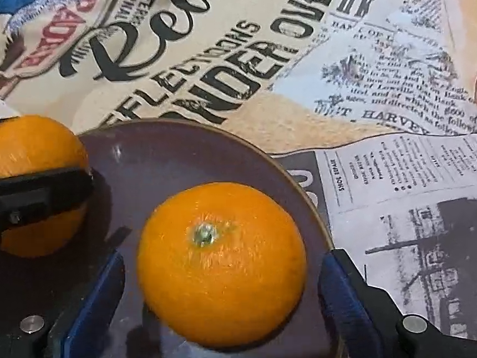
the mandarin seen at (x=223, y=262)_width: 6.2cm.
